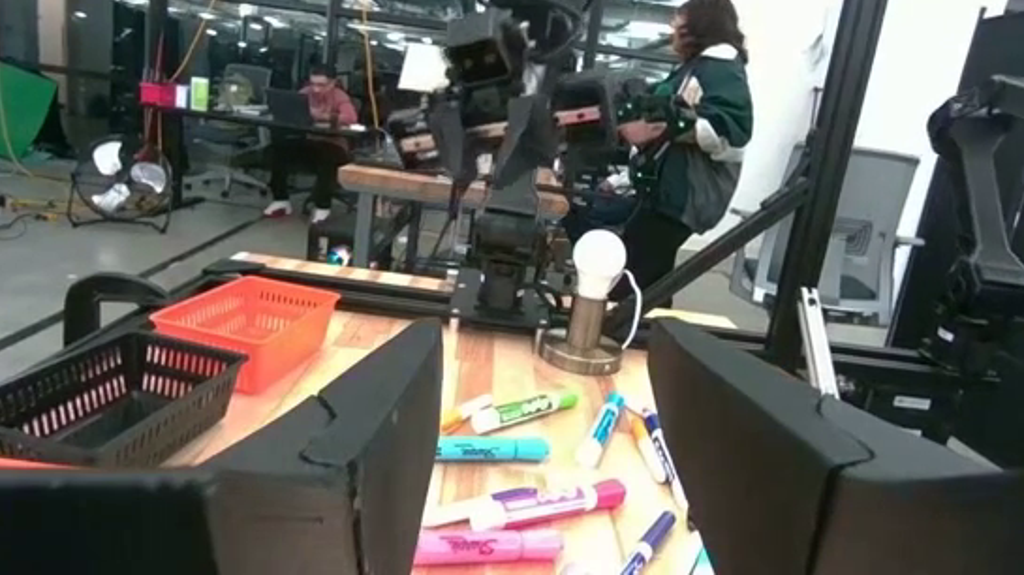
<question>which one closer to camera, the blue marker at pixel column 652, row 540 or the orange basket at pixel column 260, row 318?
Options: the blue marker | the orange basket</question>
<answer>the blue marker</answer>
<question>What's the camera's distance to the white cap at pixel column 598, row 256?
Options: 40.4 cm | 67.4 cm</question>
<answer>67.4 cm</answer>
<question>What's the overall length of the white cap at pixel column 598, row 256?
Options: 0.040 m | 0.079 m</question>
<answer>0.079 m</answer>
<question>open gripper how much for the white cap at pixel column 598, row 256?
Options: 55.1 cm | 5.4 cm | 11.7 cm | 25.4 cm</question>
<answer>5.4 cm</answer>
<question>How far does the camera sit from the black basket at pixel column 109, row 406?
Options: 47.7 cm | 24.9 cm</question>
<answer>47.7 cm</answer>
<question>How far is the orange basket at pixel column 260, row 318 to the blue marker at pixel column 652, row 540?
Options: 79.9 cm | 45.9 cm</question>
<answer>45.9 cm</answer>
